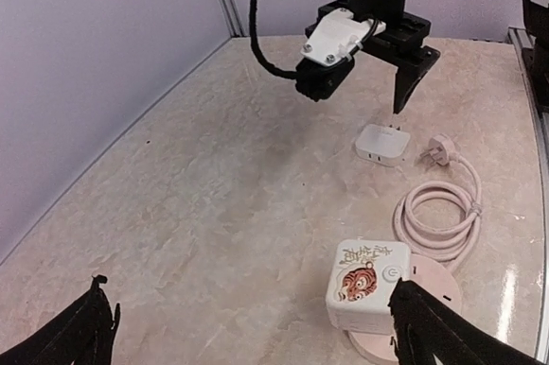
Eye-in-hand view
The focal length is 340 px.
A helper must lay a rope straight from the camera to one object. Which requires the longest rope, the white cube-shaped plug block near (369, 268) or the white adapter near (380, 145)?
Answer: the white adapter
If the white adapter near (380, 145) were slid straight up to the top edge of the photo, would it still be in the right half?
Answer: yes
